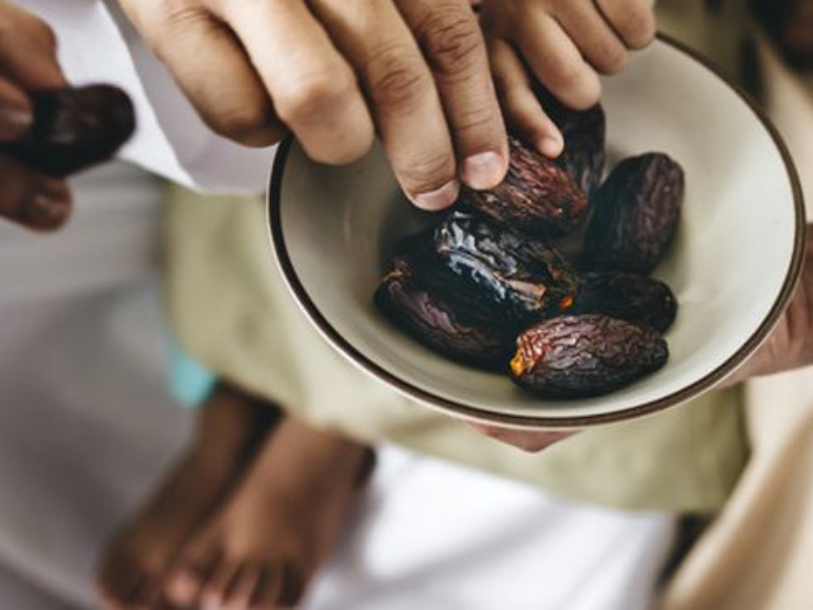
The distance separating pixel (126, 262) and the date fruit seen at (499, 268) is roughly 30cm.
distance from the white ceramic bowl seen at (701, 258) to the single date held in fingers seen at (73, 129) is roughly 20cm
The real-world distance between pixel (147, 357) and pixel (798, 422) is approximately 30cm.
